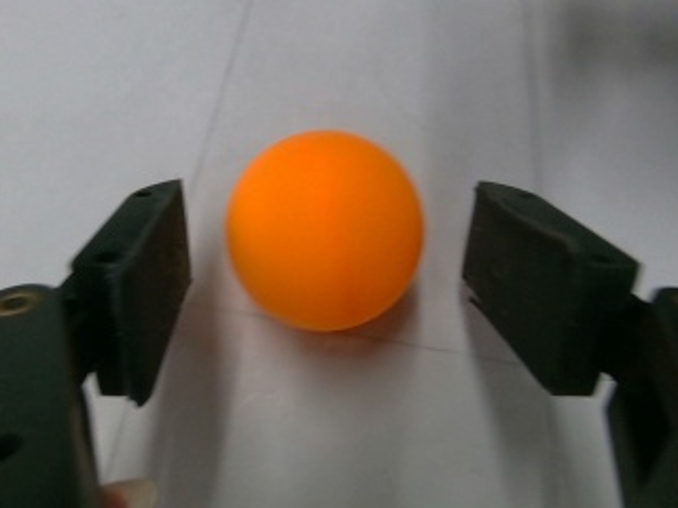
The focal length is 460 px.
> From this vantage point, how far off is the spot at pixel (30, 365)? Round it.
5 cm
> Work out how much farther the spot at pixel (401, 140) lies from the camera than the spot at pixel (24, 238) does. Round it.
3 cm
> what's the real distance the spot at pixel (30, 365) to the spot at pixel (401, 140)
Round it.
11 cm
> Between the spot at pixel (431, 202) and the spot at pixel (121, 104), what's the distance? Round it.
9 cm
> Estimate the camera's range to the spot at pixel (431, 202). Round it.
13 cm
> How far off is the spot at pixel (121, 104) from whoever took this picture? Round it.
13 cm
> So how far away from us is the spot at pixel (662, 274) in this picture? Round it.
13 cm
